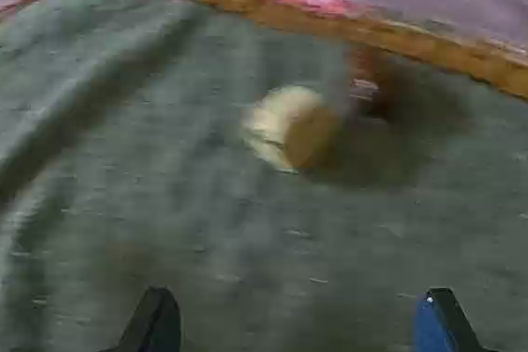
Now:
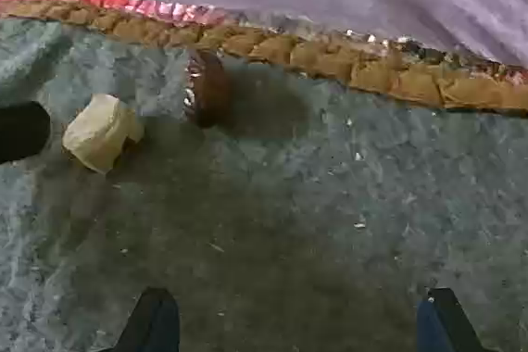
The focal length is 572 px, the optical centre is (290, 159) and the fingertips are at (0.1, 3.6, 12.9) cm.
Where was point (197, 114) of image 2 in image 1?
[370, 104]
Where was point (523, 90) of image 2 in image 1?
out of view
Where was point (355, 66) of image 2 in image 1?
[506, 72]
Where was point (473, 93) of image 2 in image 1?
out of view
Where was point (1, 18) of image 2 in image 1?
out of view
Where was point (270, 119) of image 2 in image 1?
[434, 116]
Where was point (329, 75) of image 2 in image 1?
[483, 79]
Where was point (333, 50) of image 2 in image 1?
[483, 56]
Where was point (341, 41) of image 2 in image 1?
[488, 48]
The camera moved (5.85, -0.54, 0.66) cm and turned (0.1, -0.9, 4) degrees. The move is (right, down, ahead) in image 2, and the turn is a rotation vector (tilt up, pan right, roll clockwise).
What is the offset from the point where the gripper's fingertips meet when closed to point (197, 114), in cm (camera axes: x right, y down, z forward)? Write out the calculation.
Match in image 1: (370, 104)
Lens distortion: small
Without the rotation = (370, 104) rotated by (-0.1, 0.9, -4) degrees = (375, 99)
Shift in x = 375 - 197 = 178 px
Pixels from centre = 375 - 290 = 85 px
Depth = (focal length × move right - pixels from centre × move ahead) / shift = (572 × 5.85 - 85 × 0.66) / 178 = (3346.2 - 56.1) / 178 = 3290.1 / 178 = 18.5 cm
Right of the camera = (x - centre x) × depth / focal length = (197 - 290) × 18.5 / 572 = -3.0 cm
Down from the camera = (y - centre y) × depth / focal length = (114 - 159) × 18.5 / 572 = -1.5 cm
Offset = (right, down, depth) - fingertips = (-3.0, -1.5, 18.5) - (0.1, 3.6, 12.9) = (-3.1, -5.1, 5.6) cm
Would closing now pinch that exact spot? no
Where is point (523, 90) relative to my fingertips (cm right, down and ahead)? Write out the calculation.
Match in image 1: out of view, so can't triangulate
Estimated depth ≈ 16.7 cm
Right of the camera ≈ 7.3 cm
Down from the camera ≈ -2.2 cm
Offset = (right, down, depth) - fingertips = (7.3, -2.2, 16.7) - (0.1, 3.6, 12.9) = (7.2, -5.8, 3.8) cm
Would closing now pinch that exact spot? no
